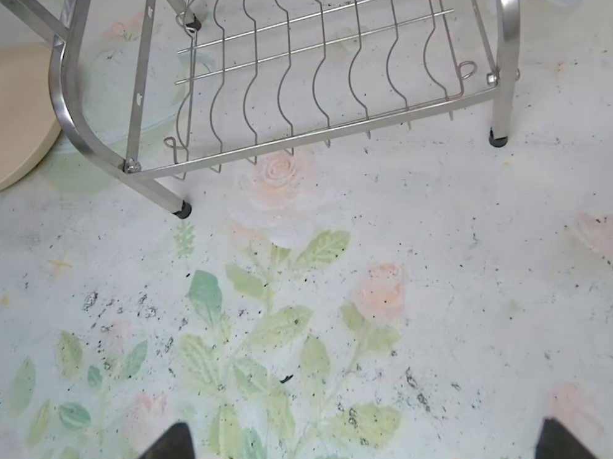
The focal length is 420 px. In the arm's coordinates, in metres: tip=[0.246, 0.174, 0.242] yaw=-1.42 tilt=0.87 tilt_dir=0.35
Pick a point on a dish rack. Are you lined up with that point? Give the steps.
Dish rack: at (324, 26)
Going straight down, the gripper lands at: (432, 401)
Error right in the picture ≈ -0.096 m
Error up in the picture ≈ 0.352 m
Picture right, in the arm's axes = (cos(yaw), sin(yaw)) = (cos(-1.42), sin(-1.42)) = (0.150, -0.989)
Picture up, in the arm's axes = (-sin(yaw), cos(yaw)) = (0.989, 0.150)
Move = error right × picture right + error up × picture up = -0.096 × (0.150, -0.989) + 0.352 × (0.989, 0.150) = (0.334, 0.148) m
Goal = tip + move = (0.246, 0.174) + (0.334, 0.148) = (0.580, 0.322) m
Length of the move = √(0.334² + 0.148²) = 0.365 m
Lined up (within 0.02 m)? 0.365 ≥ 0.02, so no
